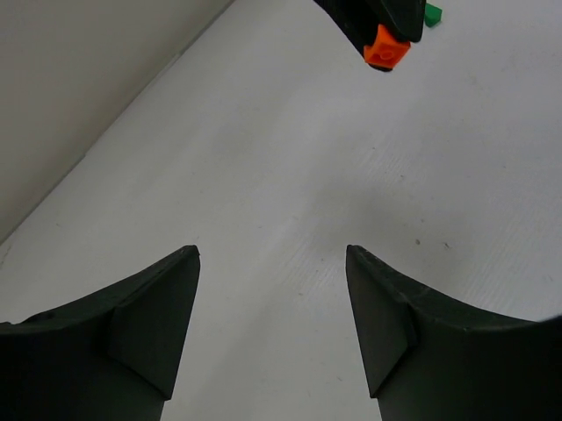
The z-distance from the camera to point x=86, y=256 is 45 cm.
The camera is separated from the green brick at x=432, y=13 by 46 cm.
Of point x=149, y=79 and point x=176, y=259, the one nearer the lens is point x=176, y=259.
